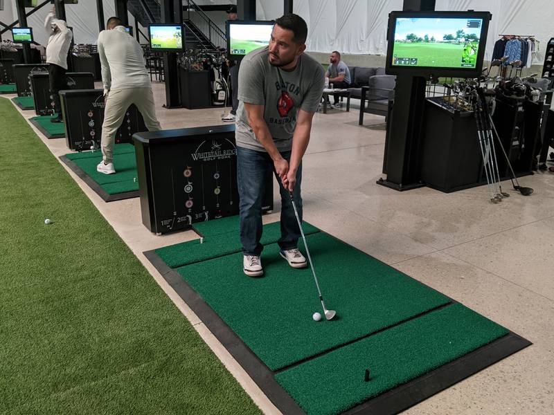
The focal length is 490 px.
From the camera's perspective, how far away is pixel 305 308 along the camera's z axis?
8.73ft

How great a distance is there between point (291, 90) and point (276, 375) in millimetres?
1488

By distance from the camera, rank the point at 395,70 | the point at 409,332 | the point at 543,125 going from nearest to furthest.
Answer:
the point at 409,332 → the point at 395,70 → the point at 543,125

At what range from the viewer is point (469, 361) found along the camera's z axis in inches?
88.8

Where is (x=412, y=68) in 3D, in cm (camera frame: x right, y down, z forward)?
(126, -130, 454)

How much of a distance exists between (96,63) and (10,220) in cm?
1481

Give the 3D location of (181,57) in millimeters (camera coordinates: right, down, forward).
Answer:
(-2094, -3288, 10633)

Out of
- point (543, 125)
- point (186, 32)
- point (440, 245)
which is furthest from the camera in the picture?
point (186, 32)

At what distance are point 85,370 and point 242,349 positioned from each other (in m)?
0.70

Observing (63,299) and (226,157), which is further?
(226,157)

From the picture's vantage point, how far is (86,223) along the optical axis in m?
3.88

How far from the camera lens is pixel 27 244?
3438 mm

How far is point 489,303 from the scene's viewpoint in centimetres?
277

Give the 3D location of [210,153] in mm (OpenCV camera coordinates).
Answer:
(-509, -413, 3746)

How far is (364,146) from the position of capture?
695cm

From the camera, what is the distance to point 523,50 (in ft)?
33.7

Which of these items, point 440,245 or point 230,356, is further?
point 440,245

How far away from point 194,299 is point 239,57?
15.6 ft

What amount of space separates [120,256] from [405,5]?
441 cm

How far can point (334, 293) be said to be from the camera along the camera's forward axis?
2822 millimetres

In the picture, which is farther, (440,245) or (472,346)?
(440,245)

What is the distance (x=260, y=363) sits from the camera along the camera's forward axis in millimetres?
2211

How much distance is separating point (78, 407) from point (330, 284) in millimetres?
1527
